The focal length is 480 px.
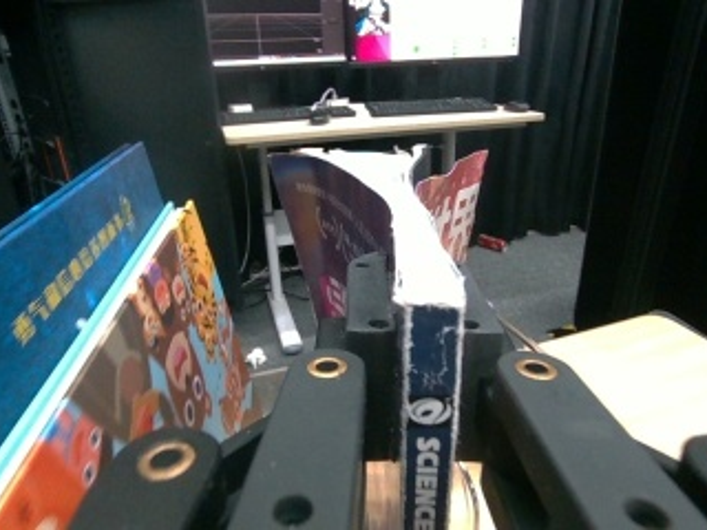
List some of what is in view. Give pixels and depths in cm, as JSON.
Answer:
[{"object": "science magazine", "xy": [431, 332], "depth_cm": 6.7}, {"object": "blue hardcover", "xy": [9, 319], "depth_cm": 12.6}, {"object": "cartoon picture book", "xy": [164, 363], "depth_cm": 19.5}]

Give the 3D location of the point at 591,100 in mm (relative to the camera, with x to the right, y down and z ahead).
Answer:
(1161, -805, 2323)

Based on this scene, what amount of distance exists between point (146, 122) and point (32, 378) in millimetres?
1562

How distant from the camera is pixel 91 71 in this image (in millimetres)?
1516

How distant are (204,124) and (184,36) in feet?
0.792

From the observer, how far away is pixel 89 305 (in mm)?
167

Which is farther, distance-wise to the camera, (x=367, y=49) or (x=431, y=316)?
(x=367, y=49)

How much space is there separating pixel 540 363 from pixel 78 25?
1816 millimetres

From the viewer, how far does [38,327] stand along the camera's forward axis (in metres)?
0.136

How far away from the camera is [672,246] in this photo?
1461mm

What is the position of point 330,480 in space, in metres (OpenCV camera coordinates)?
(-0.002, 0.023, 0.051)

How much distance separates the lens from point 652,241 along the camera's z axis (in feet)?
4.630

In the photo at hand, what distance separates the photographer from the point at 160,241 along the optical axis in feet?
0.736

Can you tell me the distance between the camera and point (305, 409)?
0.205ft

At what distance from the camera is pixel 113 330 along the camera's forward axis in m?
0.160

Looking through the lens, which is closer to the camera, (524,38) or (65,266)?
(65,266)

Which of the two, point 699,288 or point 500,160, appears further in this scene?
point 500,160

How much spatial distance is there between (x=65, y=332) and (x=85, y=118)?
5.727 feet
